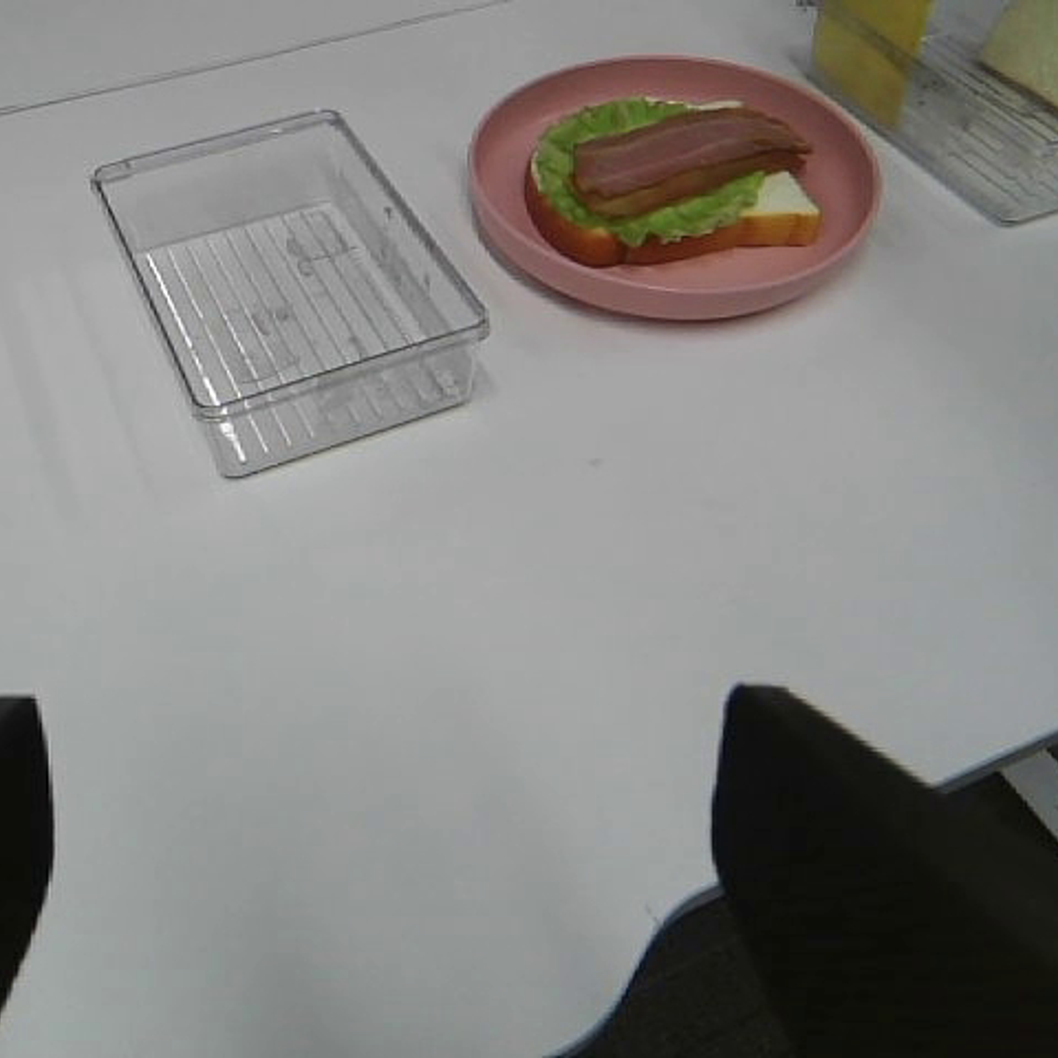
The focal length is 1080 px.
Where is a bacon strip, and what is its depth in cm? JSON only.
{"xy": [651, 166], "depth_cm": 55.3}
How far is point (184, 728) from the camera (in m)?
0.395
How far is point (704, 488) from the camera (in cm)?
46.3
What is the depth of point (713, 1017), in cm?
101.0
